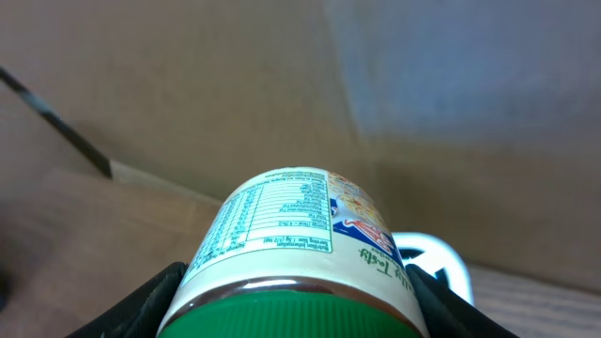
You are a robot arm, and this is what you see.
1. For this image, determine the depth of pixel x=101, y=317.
About 0.061 m from the camera.
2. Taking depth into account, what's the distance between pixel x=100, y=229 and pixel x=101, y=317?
I'd say 0.438 m.
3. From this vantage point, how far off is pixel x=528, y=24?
I'd say 0.104 m.
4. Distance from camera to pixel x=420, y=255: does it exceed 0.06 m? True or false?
True.
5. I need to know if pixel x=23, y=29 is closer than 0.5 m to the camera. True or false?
True.
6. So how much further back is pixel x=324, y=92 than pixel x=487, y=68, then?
Estimated 0.049 m.
